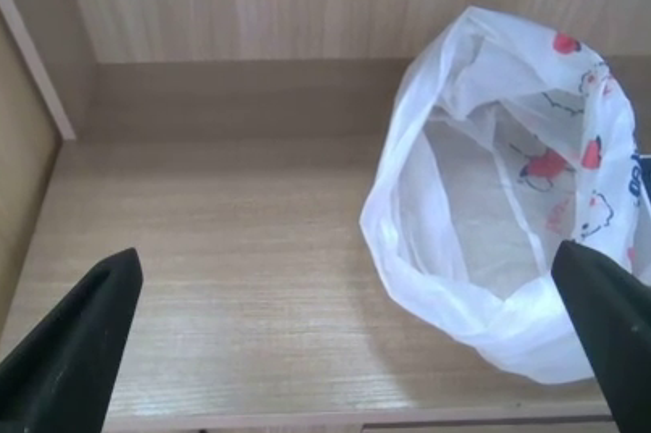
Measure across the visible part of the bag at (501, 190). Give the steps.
Physical size ≈ 21.4 cm
Edges: (383, 151), (632, 234)
Size in the image = sqrt((632 - 383)^2 + (234 - 151)^2) = 262 px
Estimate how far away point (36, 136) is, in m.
0.56
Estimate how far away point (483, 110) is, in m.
0.59
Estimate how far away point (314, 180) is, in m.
0.57
